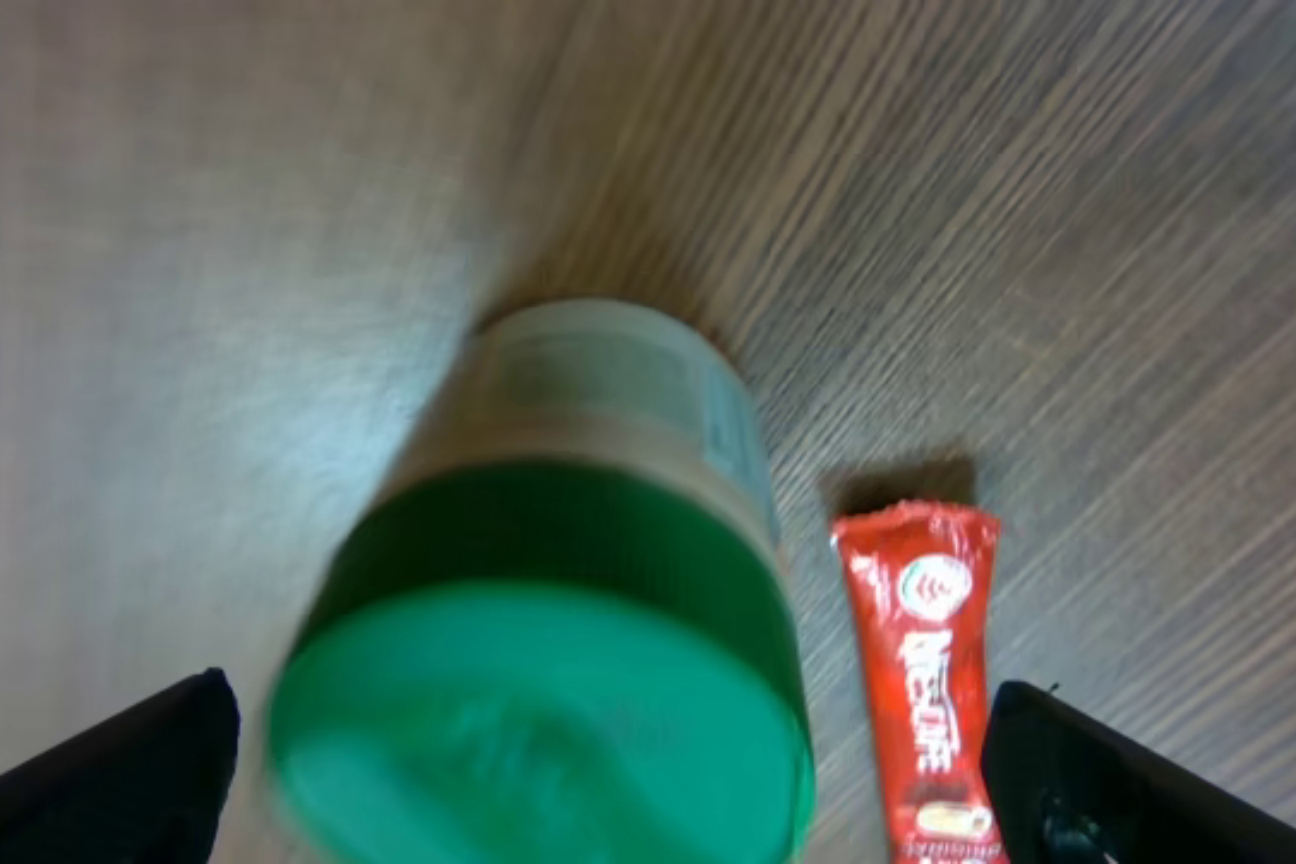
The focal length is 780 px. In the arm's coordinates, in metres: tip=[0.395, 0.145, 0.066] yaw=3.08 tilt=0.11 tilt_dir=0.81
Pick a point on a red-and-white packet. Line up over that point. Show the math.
Red-and-white packet: at (918, 548)
Spot straight below the gripper: (608, 714)
Gap right in the image: about 0.059 m
Gap up in the image: about -0.024 m, ignoring height (the point only appears above the landing spot because of the viewpoint)
Image right, in the arm's axes = (cos(yaw), sin(yaw)) = (cos(3.08), sin(3.08)) = (-0.998, 0.062)
Image up, in the arm's axes = (-sin(yaw), cos(yaw)) = (-0.062, -0.998)
Move = gap right * image right + gap up * image up = 0.059 * (-0.998, 0.062) + (-0.024) * (-0.062, -0.998) = (-0.057, 0.028) m
Goal = tip + move = (0.395, 0.145) + (-0.057, 0.028) = (0.338, 0.173) m
Distance to move = sqrt((-0.057)^2 + 0.028^2) = 0.064 m
Lined up to begin with (within 0.02 m)? 0.064 >= 0.02, so no
